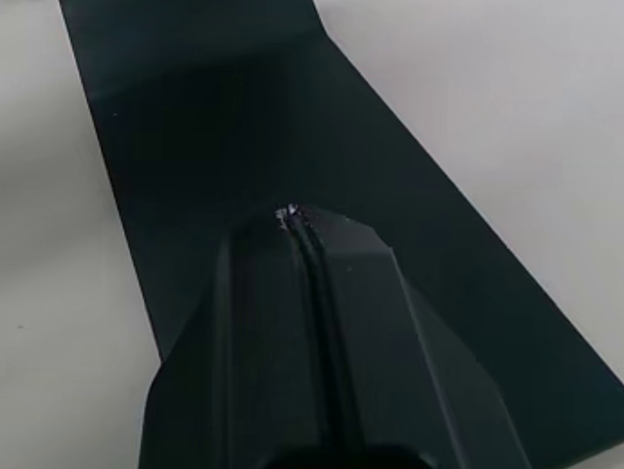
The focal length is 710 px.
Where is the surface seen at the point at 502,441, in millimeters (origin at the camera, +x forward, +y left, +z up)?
(67, -16, -18)

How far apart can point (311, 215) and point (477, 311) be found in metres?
0.030

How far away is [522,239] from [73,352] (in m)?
0.069

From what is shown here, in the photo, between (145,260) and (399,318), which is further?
(145,260)

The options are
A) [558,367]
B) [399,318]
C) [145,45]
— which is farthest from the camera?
[145,45]

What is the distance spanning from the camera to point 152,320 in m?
0.101

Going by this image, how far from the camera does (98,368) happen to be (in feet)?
0.315

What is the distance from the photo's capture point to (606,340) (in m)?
0.104

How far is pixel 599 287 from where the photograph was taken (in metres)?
0.109

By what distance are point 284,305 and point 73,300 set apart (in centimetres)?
4.8

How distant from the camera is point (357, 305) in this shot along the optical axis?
0.069 metres

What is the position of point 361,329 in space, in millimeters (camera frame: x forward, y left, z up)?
(67, -4, -8)

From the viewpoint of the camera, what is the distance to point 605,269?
0.367 ft

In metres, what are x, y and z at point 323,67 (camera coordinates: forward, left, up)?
(0.134, -0.002, 0.032)

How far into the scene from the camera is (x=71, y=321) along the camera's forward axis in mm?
101

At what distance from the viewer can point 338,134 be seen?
0.123 m

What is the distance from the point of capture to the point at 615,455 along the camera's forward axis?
0.307 feet

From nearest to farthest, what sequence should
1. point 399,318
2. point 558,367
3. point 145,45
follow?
point 399,318 < point 558,367 < point 145,45

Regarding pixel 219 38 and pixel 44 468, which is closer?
pixel 44 468

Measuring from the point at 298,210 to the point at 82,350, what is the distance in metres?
0.036

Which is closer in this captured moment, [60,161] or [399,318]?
[399,318]

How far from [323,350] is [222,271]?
1.4 centimetres
